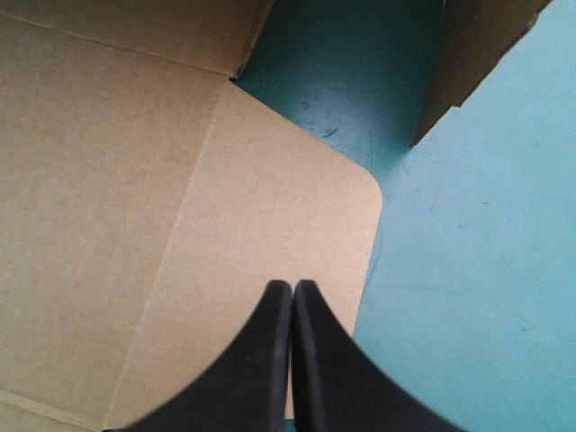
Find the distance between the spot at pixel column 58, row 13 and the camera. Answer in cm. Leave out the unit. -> 24.3
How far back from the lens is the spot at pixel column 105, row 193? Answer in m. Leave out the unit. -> 0.221
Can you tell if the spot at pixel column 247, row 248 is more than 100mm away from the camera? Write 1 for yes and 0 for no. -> 1
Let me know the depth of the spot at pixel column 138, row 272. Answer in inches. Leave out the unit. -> 8.4
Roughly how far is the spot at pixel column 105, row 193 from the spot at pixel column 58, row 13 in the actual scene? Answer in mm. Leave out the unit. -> 105
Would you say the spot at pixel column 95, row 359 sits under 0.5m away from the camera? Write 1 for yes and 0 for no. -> 1
